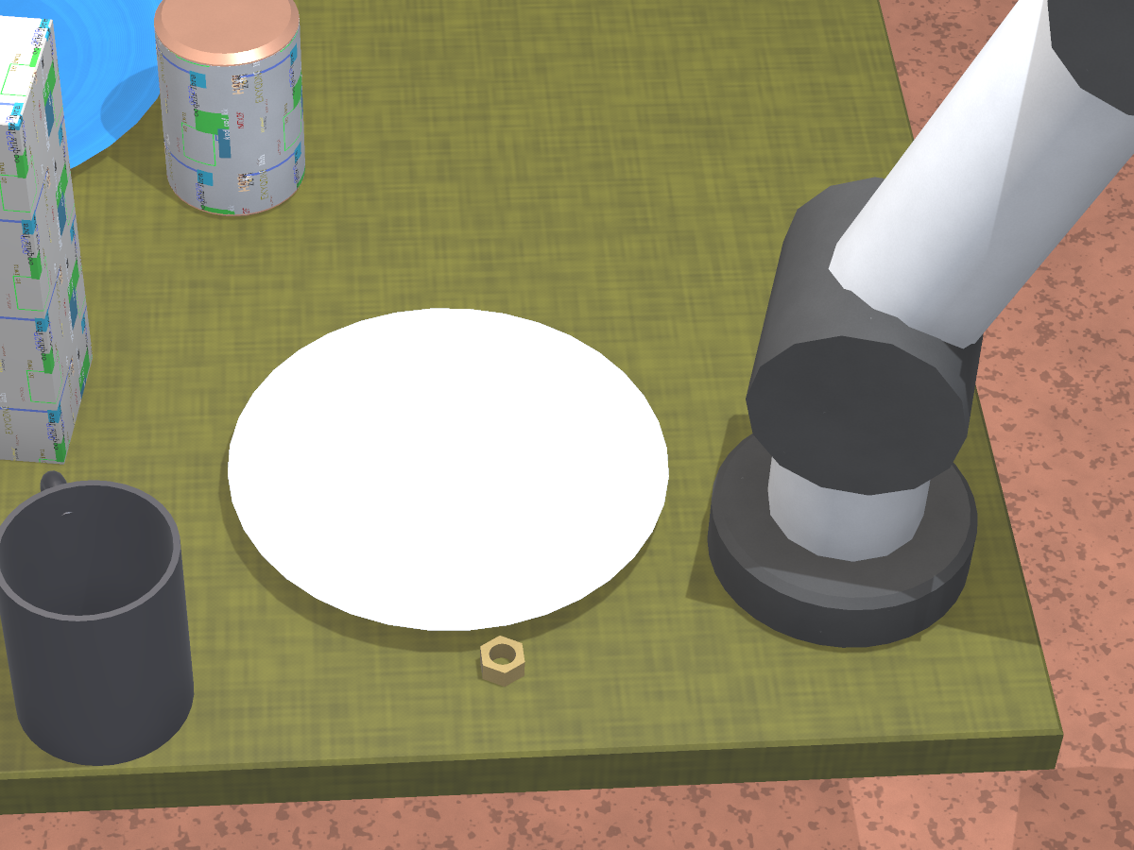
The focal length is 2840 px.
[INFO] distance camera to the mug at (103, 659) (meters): 1.20
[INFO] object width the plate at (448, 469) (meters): 0.21
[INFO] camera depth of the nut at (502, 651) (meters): 1.30
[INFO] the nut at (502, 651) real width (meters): 0.02
